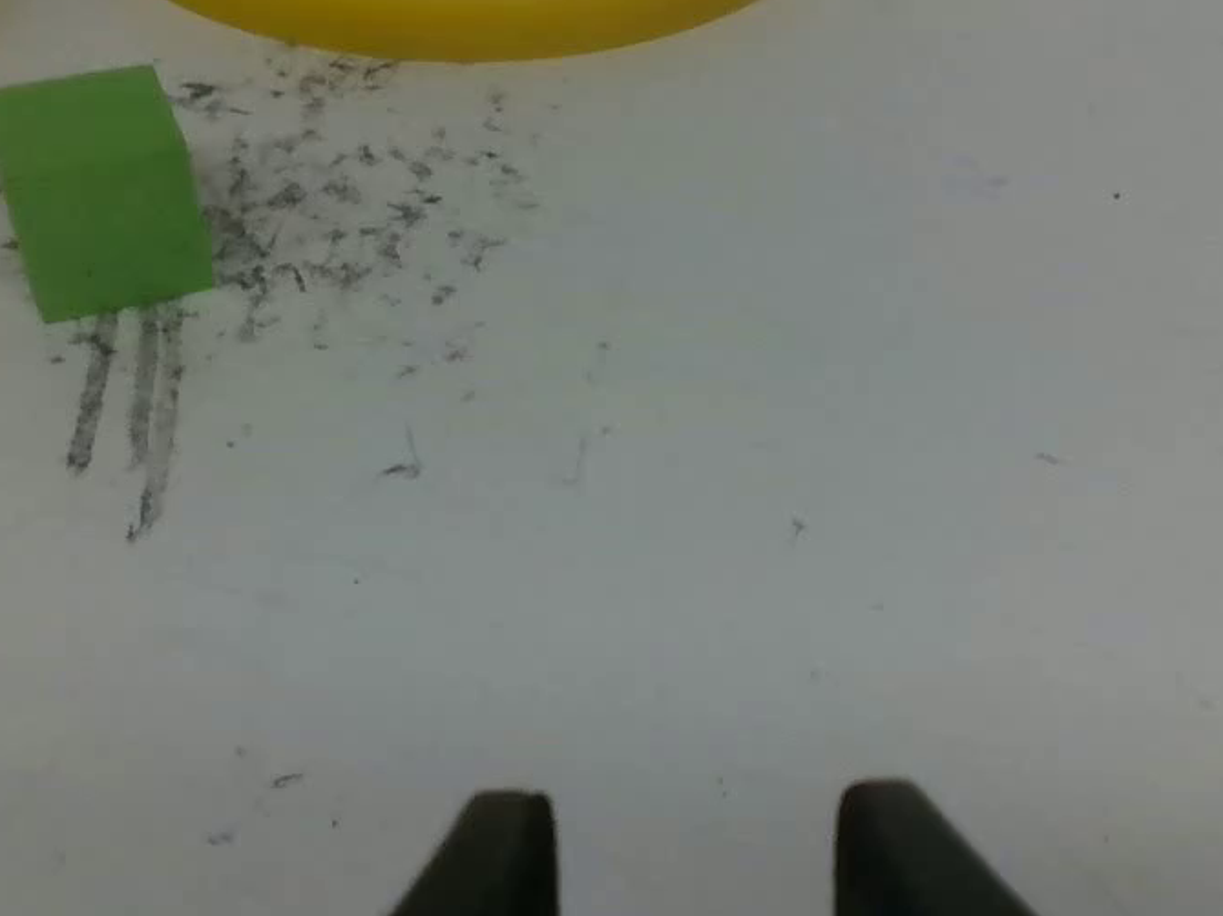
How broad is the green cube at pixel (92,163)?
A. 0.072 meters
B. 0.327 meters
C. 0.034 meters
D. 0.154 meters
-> C
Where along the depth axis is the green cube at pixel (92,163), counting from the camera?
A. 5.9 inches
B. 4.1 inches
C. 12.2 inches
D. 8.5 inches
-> C
